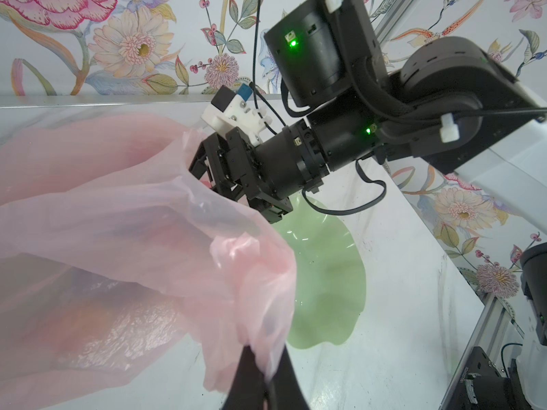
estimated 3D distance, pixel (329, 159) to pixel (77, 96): 48 cm
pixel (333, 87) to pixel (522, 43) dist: 65 cm
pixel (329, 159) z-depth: 20 cm
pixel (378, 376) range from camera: 40 cm
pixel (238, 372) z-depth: 7 cm
